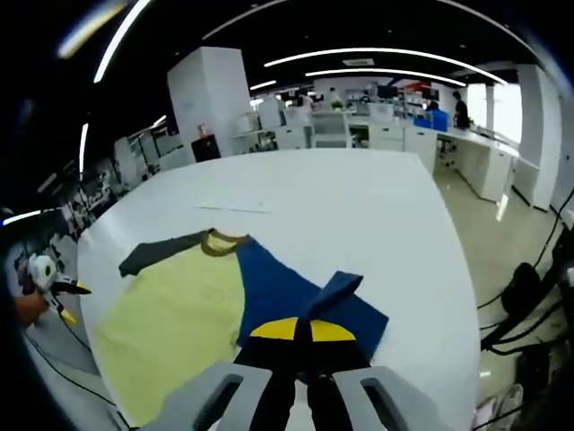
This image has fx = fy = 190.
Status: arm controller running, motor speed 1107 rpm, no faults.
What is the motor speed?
The motor speed is 1107 rpm.
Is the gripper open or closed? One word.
Closed
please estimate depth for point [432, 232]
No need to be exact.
0.30 meters.
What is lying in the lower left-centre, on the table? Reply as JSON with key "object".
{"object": "shirt"}
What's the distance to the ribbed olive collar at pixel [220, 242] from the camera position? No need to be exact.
0.38 meters.
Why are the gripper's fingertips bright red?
The gripper's fingertips are yellow, not red.
